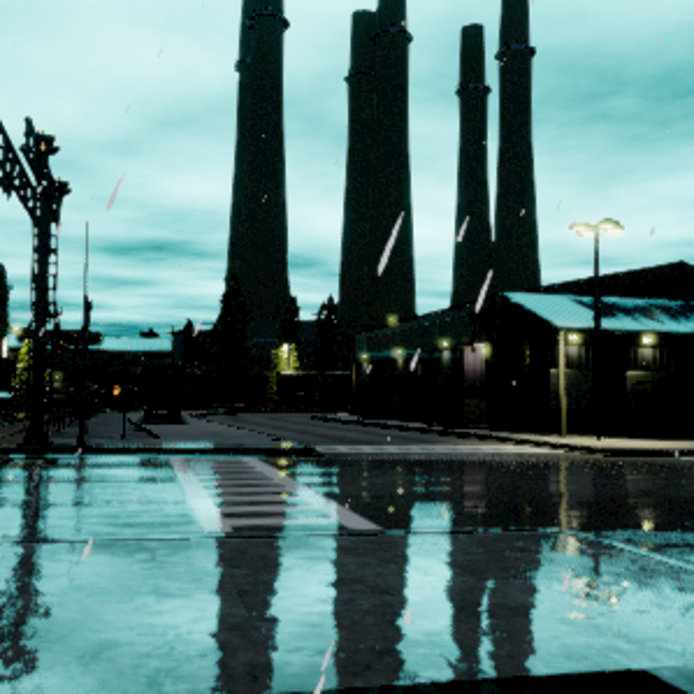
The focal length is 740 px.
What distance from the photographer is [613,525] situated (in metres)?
13.0

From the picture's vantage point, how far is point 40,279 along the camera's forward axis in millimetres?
24751

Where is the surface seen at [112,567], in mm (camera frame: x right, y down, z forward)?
(-2508, 2356, 7747)

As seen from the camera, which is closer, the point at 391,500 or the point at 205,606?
the point at 205,606

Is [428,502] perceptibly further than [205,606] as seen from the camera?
Yes

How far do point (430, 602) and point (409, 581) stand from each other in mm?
760

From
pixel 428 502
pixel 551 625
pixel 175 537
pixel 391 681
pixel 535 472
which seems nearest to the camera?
pixel 391 681

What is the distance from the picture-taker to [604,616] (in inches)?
259

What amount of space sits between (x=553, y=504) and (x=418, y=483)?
393 cm

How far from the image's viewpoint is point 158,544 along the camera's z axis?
9.01 m

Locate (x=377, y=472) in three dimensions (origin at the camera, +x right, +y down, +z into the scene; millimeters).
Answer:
(788, 3568, 21048)

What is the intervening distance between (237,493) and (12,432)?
19.8 meters

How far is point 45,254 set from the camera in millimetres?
24866

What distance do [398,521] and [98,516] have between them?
5.13m

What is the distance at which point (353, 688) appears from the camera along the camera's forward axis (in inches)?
187

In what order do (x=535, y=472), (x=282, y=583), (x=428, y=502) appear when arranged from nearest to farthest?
(x=282, y=583), (x=428, y=502), (x=535, y=472)

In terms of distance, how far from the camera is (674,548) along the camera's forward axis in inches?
436

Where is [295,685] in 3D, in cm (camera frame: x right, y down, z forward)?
(-34, 218, 475)

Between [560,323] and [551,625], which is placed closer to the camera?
[551,625]

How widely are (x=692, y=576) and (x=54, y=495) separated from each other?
11754 millimetres

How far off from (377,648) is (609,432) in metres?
42.3

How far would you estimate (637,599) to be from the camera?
281 inches

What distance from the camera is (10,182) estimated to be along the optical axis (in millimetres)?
20439
